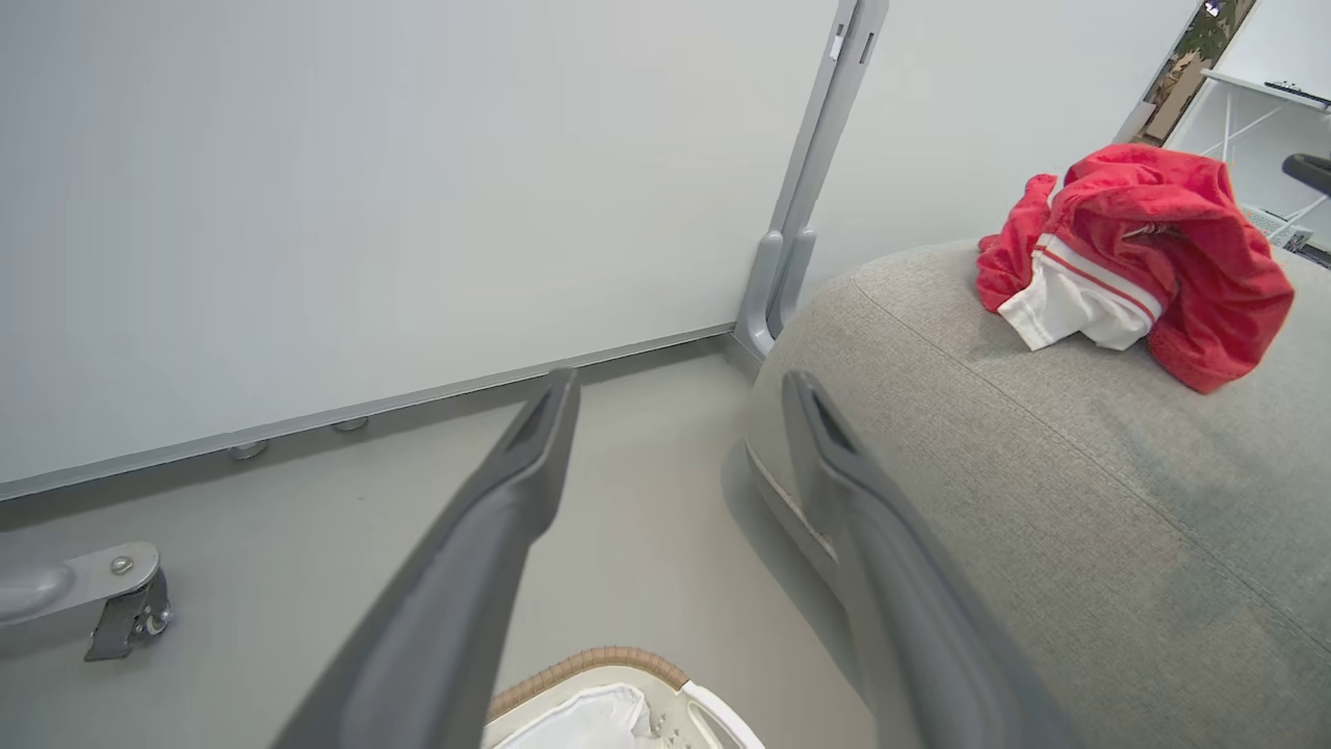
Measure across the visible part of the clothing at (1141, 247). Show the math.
Actual size ≈ 14.4 cm
Opposite edges: (1116, 349), (1167, 150)
Apparent size = √((1167 − 1116)² + (349 − 150)²) = 205 px
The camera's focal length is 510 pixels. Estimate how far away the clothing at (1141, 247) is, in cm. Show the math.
Distance from the camera = focal length × actual size ÷ apparent size = 510 × 14.4 ÷ 205 = 35.8 cm
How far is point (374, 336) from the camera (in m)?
0.514
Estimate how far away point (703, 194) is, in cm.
63.1
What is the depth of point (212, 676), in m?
0.397
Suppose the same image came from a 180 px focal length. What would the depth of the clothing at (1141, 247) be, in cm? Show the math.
Distance from the camera = focal length × actual size ÷ apparent size = 180 × 14.4 ÷ 205 = 12.6 cm
